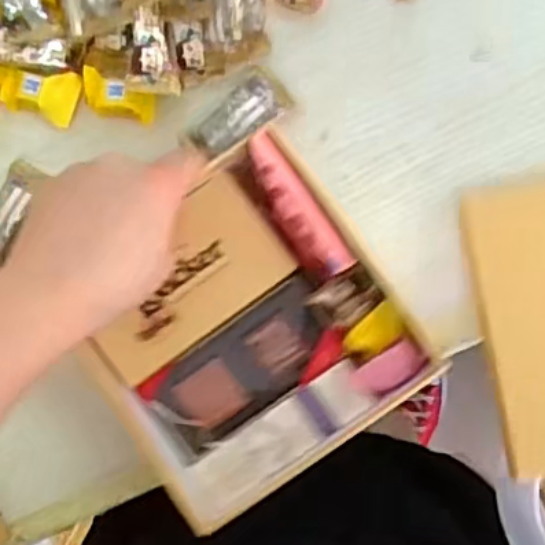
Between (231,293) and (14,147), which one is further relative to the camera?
(14,147)

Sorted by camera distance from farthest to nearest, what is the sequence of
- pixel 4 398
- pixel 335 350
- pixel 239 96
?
pixel 239 96 → pixel 335 350 → pixel 4 398

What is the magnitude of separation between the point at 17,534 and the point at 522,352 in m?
0.357

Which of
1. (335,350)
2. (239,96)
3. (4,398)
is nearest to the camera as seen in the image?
(4,398)

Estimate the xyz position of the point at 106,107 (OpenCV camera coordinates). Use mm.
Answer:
(-107, -106, 521)

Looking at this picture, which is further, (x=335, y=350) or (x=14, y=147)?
(x=14, y=147)

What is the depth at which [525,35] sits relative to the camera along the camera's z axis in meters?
0.498

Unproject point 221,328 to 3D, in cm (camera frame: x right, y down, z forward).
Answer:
(-3.0, 3.3, 46.7)

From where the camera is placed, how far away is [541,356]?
17.40 inches

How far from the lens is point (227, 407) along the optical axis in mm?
475

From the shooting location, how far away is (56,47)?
0.524m

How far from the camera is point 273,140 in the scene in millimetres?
429

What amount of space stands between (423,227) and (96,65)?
23.6 cm

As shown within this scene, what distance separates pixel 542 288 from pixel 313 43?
0.694 feet

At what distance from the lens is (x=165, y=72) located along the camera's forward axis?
51.3 centimetres

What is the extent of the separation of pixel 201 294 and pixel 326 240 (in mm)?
84

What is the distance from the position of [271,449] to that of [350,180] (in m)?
0.176

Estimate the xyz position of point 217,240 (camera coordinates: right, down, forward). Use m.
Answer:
(-0.031, -0.018, 0.457)

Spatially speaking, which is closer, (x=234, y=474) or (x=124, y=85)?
(x=234, y=474)

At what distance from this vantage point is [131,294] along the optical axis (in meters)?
0.381

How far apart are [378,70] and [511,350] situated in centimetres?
19.6

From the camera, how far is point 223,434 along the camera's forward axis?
46.5cm

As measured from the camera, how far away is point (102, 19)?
506 mm
